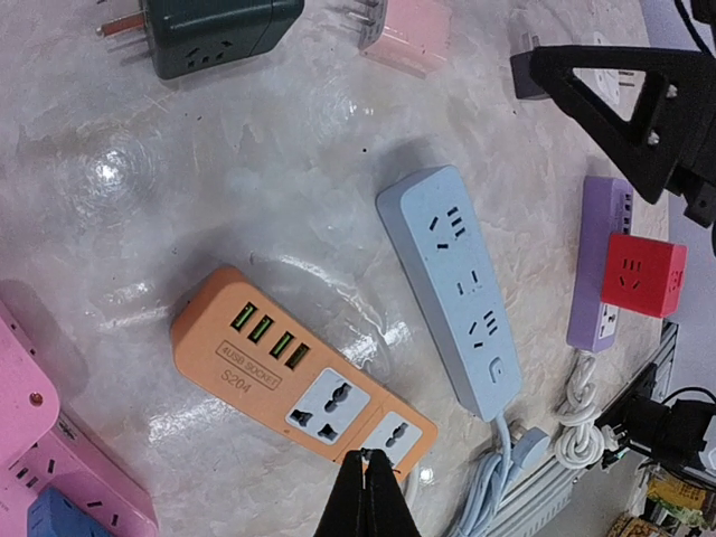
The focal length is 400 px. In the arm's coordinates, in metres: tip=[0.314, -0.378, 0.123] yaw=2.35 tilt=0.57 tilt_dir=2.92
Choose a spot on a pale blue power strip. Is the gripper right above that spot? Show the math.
Pale blue power strip: pixel (426, 212)
Spot straight below the gripper: (271, 360)
Gap right in the picture ≈ 0.084 m
Gap up in the picture ≈ 0.061 m
Picture right, in the arm's axes = (cos(yaw), sin(yaw)) = (cos(2.35), sin(2.35)) = (-0.703, 0.711)
Picture up, in the arm's axes = (-sin(yaw), cos(yaw)) = (-0.711, -0.703)
Move = gap right * picture right + gap up * picture up = 0.084 * (-0.703, 0.711) + 0.061 * (-0.711, -0.703) = (-0.102, 0.017) m
Goal = tip + move = (0.314, -0.378) + (-0.102, 0.017) = (0.212, -0.361) m
Length of the move = sqrt((-0.102)^2 + 0.017^2) = 0.103 m
Lined up (within 0.02 m)? 0.103 >= 0.02, so no
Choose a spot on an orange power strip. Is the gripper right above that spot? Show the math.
Orange power strip: pixel (239, 346)
Spot straight below the gripper: (271, 360)
Gap right in the picture ≈ -0.013 m
Gap up in the picture ≈ 0.009 m
Picture right, in the arm's axes = (cos(yaw), sin(yaw)) = (cos(2.35), sin(2.35)) = (-0.703, 0.711)
Picture up, in the arm's axes = (-sin(yaw), cos(yaw)) = (-0.711, -0.703)
Move = gap right * picture right + gap up * picture up = -0.013 * (-0.703, 0.711) + 0.009 * (-0.711, -0.703) = (0.003, -0.016) m
Goal = tip + move = (0.314, -0.378) + (0.003, -0.016) = (0.317, -0.394) m
Length of the move = sqrt(0.003^2 + (-0.016)^2) = 0.016 m
Lined up (within 0.02 m)? 0.016 < 0.02, so yes
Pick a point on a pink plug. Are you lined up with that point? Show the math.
Pink plug: pixel (406, 33)
Spot straight below the gripper: (271, 360)
Gap right in the picture ≈ 0.075 m
Gap up in the picture ≈ 0.155 m
Picture right, in the arm's axes = (cos(yaw), sin(yaw)) = (cos(2.35), sin(2.35)) = (-0.703, 0.711)
Picture up, in the arm's axes = (-sin(yaw), cos(yaw)) = (-0.711, -0.703)
Move = gap right * picture right + gap up * picture up = 0.075 * (-0.703, 0.711) + 0.155 * (-0.711, -0.703) = (-0.163, -0.056) m
Goal = tip + move = (0.314, -0.378) + (-0.163, -0.056) = (0.151, -0.434) m
Length of the move = sqrt((-0.163)^2 + (-0.056)^2) = 0.172 m
Lined up (within 0.02 m)? 0.172 >= 0.02, so no
